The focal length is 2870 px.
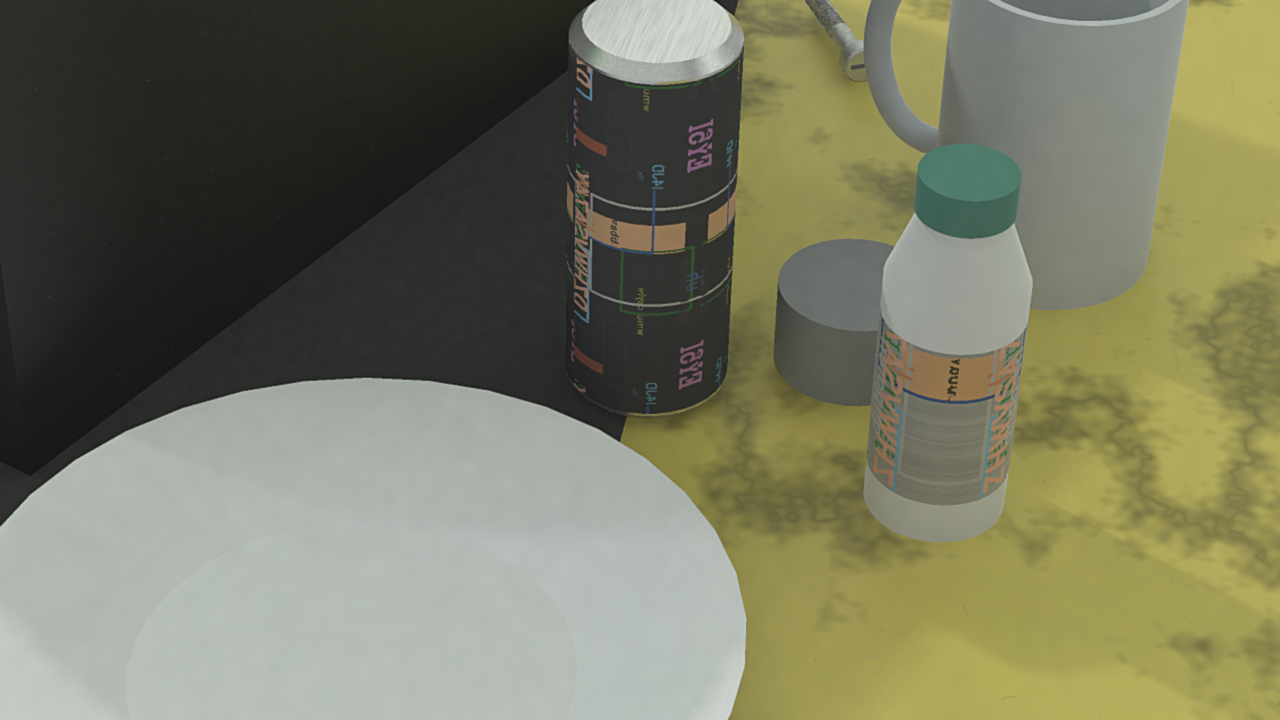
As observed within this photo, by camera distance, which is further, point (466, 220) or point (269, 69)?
point (466, 220)

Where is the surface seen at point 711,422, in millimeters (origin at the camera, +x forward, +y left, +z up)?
(929, -23, -20)

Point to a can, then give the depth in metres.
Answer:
(651, 202), 0.871 metres

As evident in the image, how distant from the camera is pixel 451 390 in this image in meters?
0.900

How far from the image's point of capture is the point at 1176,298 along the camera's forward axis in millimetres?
989

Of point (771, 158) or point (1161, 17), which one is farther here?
point (771, 158)

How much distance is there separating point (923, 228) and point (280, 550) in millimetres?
216

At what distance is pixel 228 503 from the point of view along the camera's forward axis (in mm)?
875

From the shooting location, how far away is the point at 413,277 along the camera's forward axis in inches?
38.82

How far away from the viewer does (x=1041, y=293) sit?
978mm

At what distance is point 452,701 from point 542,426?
0.356ft

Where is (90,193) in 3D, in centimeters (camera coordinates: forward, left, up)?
(87.2, 16.7, 5.1)

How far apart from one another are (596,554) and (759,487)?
0.231 ft

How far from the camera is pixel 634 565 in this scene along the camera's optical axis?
2.790 feet

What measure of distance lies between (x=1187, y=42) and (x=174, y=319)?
16.86 inches

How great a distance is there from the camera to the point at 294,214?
971mm

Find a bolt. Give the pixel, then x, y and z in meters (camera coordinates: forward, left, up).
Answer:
[841,39], at (1.101, -0.077, 0.123)

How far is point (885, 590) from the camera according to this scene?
86.6cm

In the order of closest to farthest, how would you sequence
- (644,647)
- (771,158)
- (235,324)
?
(644,647) < (235,324) < (771,158)
